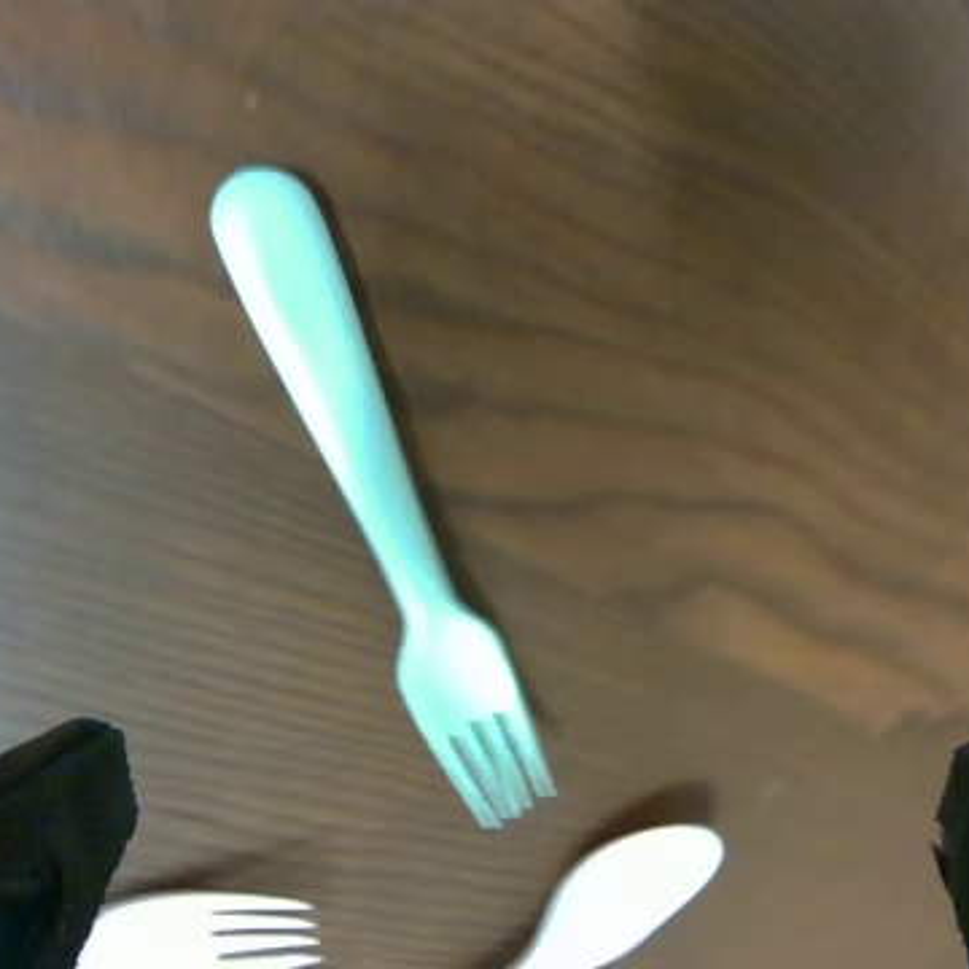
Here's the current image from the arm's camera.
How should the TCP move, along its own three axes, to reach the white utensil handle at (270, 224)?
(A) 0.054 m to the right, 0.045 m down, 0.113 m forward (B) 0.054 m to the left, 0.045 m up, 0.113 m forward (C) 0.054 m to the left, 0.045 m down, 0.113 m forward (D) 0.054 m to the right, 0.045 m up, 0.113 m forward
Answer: (B)
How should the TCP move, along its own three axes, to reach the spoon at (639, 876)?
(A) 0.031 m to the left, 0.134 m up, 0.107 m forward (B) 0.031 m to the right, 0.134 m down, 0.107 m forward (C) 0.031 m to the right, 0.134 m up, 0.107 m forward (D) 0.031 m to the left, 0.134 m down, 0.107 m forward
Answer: (B)
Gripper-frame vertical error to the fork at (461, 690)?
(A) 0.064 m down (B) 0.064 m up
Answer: (A)
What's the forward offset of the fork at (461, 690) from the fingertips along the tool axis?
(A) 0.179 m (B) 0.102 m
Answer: (B)
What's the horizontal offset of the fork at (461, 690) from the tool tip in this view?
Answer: 0.017 m to the left
